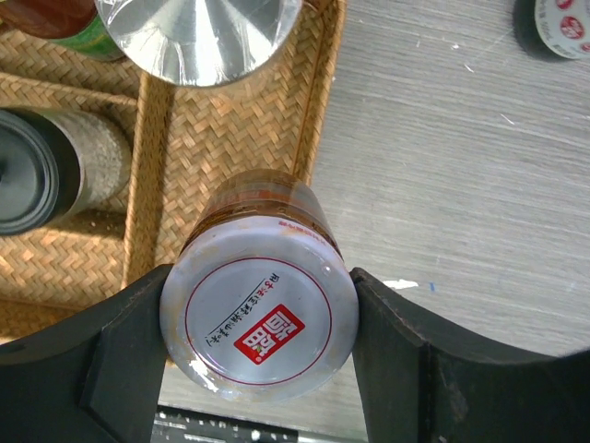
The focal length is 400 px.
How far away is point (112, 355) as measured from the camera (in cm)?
8.5

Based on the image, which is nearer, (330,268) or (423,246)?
(330,268)

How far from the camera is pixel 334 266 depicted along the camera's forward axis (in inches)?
4.54

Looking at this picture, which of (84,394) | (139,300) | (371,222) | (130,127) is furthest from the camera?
(371,222)

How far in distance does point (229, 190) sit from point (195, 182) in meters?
0.14

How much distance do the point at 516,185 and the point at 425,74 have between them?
11.1 cm

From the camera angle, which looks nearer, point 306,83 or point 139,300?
point 139,300

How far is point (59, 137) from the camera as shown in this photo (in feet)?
0.62

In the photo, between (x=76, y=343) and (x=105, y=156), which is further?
(x=105, y=156)

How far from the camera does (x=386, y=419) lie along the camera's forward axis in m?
0.10

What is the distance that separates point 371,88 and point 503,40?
3.79 inches

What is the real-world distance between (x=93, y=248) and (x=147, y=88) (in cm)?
14.4

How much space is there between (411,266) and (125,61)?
262mm

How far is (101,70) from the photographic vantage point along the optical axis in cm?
27.0

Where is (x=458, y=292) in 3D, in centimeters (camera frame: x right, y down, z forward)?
(13.2, 5.7, 33.3)

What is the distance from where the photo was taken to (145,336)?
4.25 inches

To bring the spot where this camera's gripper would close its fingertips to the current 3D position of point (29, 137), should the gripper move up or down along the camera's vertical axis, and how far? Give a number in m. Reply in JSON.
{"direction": "up", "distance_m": 0.059}

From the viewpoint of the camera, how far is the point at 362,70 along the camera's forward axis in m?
0.29

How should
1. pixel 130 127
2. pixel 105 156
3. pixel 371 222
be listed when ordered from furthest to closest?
pixel 371 222
pixel 130 127
pixel 105 156

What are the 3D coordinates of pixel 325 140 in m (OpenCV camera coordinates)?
(0.022, -0.059, 0.295)

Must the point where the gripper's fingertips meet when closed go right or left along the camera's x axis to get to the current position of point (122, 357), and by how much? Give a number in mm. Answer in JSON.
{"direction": "left", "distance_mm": 27}

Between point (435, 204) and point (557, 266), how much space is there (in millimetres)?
116

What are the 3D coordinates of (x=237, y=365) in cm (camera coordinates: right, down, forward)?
(-1.8, 4.5, 12.3)

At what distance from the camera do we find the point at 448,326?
92mm

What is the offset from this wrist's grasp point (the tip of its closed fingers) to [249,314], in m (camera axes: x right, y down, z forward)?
(0.000, 0.008, -0.031)

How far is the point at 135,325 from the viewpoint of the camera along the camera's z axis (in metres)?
0.10

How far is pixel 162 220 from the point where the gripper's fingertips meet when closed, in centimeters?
17.3
